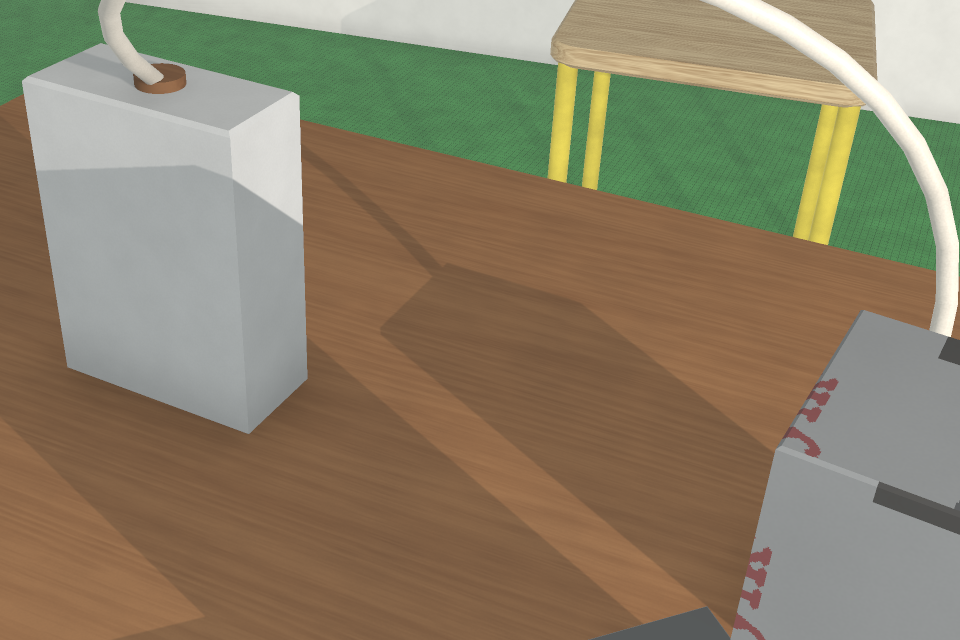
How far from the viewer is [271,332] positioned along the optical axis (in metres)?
0.56

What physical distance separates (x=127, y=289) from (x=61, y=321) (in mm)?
54

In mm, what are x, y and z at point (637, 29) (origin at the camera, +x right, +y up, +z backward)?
(222, 409, -1737)

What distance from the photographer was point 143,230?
0.54 meters

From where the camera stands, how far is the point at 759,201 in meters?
2.32

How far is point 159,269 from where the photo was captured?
54.2cm

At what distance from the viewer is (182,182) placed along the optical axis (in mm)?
510

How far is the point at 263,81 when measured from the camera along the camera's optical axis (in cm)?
267.5

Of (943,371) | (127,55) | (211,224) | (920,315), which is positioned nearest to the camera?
(943,371)

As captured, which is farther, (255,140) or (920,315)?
(920,315)

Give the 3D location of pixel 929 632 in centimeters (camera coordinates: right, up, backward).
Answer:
(8.6, -6.0, -23.7)

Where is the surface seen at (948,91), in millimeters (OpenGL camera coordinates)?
(1009, 492, -2654)

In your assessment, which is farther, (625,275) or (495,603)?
(625,275)

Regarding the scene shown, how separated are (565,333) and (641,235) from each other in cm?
12.3

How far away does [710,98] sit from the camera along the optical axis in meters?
2.73

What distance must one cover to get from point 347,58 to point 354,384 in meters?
2.30

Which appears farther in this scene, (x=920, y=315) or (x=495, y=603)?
(x=920, y=315)

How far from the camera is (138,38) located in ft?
9.34

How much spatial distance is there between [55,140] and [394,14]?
243.5cm

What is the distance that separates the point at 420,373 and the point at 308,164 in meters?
0.24

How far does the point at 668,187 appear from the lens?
7.716 feet

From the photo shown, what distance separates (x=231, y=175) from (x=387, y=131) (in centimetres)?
202.6

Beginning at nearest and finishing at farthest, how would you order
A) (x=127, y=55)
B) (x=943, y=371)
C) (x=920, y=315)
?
(x=943, y=371) < (x=127, y=55) < (x=920, y=315)
